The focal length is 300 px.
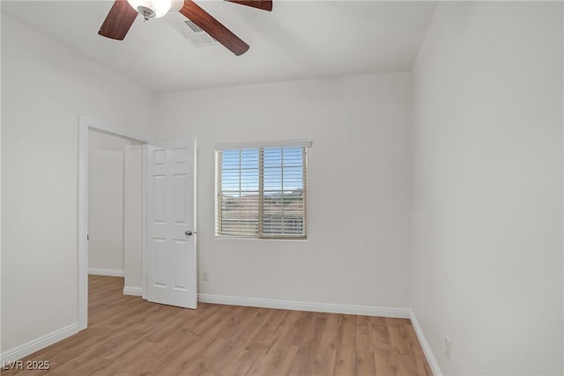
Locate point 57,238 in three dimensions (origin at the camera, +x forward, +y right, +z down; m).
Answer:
(2.88, -2.13, 0.48)

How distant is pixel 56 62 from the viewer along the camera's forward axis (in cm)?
290

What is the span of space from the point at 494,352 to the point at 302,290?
2.56 m

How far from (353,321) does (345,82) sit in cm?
278

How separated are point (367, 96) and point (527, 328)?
9.87 feet

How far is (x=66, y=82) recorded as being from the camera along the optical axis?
118 inches

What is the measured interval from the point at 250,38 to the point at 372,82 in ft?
5.23

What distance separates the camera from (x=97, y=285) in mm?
4914

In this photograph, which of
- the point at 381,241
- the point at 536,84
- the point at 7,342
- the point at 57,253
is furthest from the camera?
the point at 381,241

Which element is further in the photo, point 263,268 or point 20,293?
point 263,268

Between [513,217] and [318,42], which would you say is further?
[318,42]

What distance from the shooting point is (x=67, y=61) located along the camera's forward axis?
3.00 m

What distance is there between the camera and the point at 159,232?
3.99 m

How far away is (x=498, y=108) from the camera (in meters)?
1.32

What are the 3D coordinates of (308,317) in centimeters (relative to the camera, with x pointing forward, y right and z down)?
(350, 31, 149)

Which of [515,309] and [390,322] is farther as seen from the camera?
[390,322]

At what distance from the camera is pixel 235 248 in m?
3.95

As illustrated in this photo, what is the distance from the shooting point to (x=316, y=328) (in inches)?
125

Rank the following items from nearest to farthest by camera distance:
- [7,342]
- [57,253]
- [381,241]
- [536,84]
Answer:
[536,84]
[7,342]
[57,253]
[381,241]

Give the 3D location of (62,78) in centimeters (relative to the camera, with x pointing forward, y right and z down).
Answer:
(296, -214, -106)

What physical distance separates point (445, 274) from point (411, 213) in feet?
4.54

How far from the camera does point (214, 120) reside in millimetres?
4102

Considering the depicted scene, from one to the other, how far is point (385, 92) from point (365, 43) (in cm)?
84
